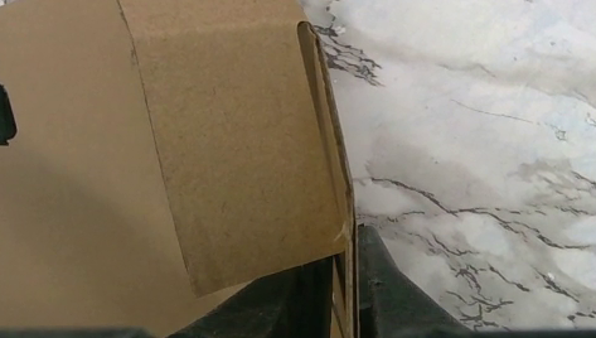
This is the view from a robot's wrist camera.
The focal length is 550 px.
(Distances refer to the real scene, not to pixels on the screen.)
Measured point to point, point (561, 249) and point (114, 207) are 18 cm apart.
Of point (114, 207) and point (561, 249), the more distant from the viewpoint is point (114, 207).
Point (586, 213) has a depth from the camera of 19 cm.
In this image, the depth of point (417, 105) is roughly 23 cm.
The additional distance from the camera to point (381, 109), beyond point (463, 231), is 3 cm.
